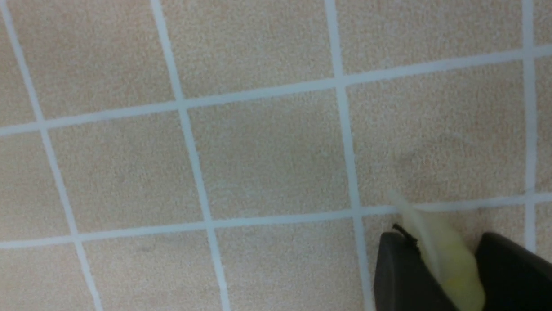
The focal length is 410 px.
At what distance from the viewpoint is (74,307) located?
146 millimetres

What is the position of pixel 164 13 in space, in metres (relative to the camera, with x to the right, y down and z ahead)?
(-0.031, -0.039, 0.115)

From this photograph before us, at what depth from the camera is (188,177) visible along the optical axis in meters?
0.126

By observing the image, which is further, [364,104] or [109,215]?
[109,215]

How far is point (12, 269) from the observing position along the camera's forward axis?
0.481 ft

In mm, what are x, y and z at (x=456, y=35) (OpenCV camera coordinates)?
(46, -31, 104)

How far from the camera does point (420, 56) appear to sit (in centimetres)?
10.7

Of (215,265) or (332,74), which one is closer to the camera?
(332,74)

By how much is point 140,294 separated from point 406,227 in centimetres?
9.2

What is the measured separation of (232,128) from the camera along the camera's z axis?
4.73 inches

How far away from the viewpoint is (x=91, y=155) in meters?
0.130

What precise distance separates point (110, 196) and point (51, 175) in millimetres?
21

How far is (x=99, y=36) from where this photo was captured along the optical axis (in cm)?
11.9

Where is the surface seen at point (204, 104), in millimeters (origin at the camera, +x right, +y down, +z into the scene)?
(-21, -15, 120)

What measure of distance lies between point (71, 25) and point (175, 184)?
55mm

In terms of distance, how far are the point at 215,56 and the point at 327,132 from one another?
0.126 feet

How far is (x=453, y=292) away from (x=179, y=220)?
0.282 ft

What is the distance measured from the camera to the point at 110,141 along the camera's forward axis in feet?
0.418

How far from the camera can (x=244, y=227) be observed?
128 millimetres

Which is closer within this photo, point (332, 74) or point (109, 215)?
point (332, 74)
